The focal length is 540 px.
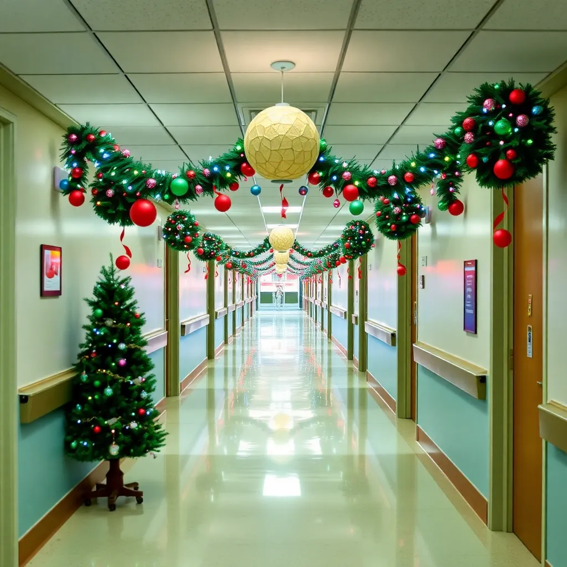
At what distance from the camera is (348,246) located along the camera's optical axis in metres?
8.77

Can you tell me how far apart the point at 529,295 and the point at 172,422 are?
4.79 meters

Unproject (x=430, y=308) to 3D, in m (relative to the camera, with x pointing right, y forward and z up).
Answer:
(1.54, 5.69, -0.26)

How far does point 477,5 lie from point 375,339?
294 inches

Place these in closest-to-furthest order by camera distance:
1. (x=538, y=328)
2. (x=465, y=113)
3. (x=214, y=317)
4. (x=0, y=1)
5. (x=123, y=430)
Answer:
1. (x=0, y=1)
2. (x=465, y=113)
3. (x=538, y=328)
4. (x=123, y=430)
5. (x=214, y=317)

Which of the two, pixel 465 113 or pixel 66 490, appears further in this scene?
pixel 66 490

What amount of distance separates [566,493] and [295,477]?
2.49 m

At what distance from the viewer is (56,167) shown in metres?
3.89

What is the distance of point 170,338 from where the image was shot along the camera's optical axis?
27.8ft

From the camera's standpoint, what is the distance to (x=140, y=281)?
668cm

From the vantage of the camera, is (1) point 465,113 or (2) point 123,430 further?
(2) point 123,430

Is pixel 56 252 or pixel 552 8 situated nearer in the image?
pixel 552 8

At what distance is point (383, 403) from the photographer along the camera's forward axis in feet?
26.3

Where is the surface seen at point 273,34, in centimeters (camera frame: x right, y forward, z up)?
(-5, 262, 119)

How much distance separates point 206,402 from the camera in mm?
8133

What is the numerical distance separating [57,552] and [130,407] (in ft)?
3.42

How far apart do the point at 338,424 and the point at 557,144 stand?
4.55m

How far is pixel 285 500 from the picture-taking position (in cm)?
429

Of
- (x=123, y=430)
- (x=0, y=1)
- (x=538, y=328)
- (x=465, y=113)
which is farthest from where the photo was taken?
(x=123, y=430)

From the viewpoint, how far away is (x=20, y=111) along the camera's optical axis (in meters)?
3.41

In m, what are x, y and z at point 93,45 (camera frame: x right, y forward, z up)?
(-0.95, 2.73, 1.19)

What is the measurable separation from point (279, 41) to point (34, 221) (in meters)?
1.98

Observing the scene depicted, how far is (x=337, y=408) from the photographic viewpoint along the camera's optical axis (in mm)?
7672
